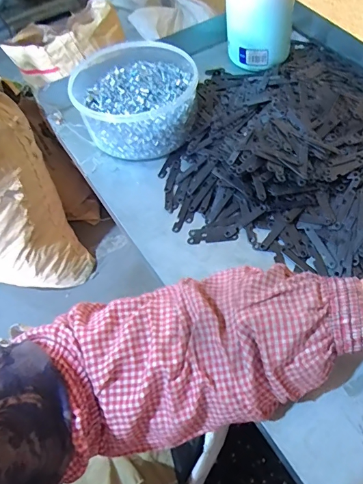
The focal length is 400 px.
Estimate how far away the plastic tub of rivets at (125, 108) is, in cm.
50.5
